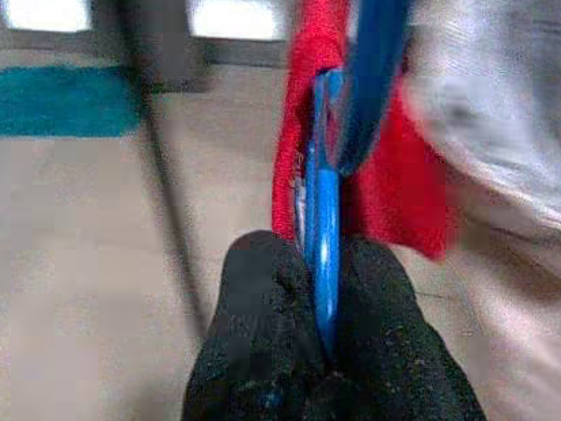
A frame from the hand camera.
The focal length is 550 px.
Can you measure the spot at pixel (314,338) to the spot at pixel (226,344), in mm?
12 mm
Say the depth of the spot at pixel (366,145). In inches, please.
2.5 in
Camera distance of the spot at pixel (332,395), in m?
0.060 m
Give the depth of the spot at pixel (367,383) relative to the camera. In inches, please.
2.4 in
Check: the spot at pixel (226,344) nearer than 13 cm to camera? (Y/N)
Y
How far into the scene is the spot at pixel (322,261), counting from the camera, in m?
0.081 m
